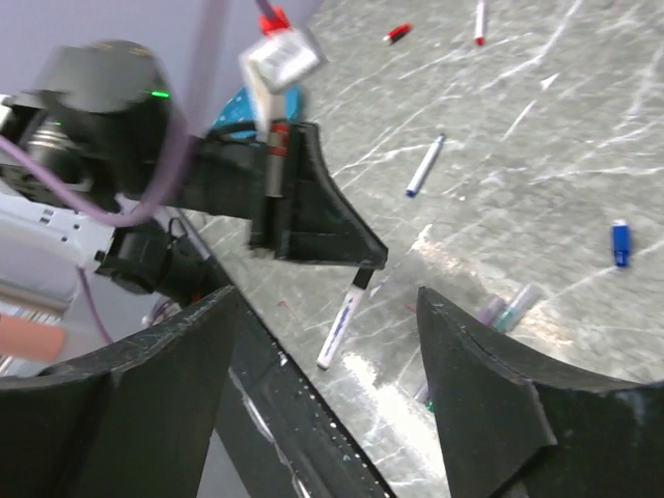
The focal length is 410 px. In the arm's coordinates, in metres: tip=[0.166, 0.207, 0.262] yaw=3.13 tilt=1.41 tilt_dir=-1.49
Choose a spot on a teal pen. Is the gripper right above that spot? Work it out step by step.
Teal pen: pixel (529, 295)
Going straight down, the gripper lands at: (495, 396)
Gap right in the picture ≈ 0.044 m
Gap up in the picture ≈ 0.081 m
Picture right, in the arm's axes = (cos(yaw), sin(yaw)) = (cos(3.13), sin(3.13)) = (-1.000, 0.012)
Picture up, in the arm's axes = (-sin(yaw), cos(yaw)) = (-0.012, -1.000)
Move = gap right * picture right + gap up * picture up = 0.044 * (-1.000, 0.012) + 0.081 * (-0.012, -1.000) = (-0.045, -0.080) m
New position = tip + move = (0.166, 0.207) + (-0.045, -0.080) = (0.121, 0.127) m
Distance to move = sqrt((-0.045)^2 + (-0.080)^2) = 0.092 m
Lined up (within 0.02 m)? 0.092 >= 0.02, so no
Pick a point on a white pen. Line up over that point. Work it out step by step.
White pen: pixel (413, 187)
Going straight down, the gripper lands at: (495, 396)
Gap right in the picture ≈ -0.050 m
Gap up in the picture ≈ 0.232 m
Picture right, in the arm's axes = (cos(yaw), sin(yaw)) = (cos(3.13), sin(3.13)) = (-1.000, 0.012)
Picture up, in the arm's axes = (-sin(yaw), cos(yaw)) = (-0.012, -1.000)
Move = gap right * picture right + gap up * picture up = -0.050 * (-1.000, 0.012) + 0.232 * (-0.012, -1.000) = (0.047, -0.233) m
New position = tip + move = (0.166, 0.207) + (0.047, -0.233) = (0.213, -0.026) m
Distance to move = sqrt(0.047^2 + (-0.233)^2) = 0.238 m
Lined up to begin with (within 0.02 m)? 0.238 >= 0.02, so no
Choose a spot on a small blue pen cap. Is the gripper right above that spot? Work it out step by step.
Small blue pen cap: pixel (620, 236)
Going straight down, the gripper lands at: (495, 396)
Gap right in the picture ≈ 0.123 m
Gap up in the picture ≈ 0.113 m
Picture right, in the arm's axes = (cos(yaw), sin(yaw)) = (cos(3.13), sin(3.13)) = (-1.000, 0.012)
Picture up, in the arm's axes = (-sin(yaw), cos(yaw)) = (-0.012, -1.000)
Move = gap right * picture right + gap up * picture up = 0.123 * (-1.000, 0.012) + 0.113 * (-0.012, -1.000) = (-0.124, -0.112) m
New position = tip + move = (0.166, 0.207) + (-0.124, -0.112) = (0.042, 0.095) m
Distance to move = sqrt((-0.124)^2 + (-0.112)^2) = 0.167 m
Lined up (within 0.02 m)? 0.167 >= 0.02, so no
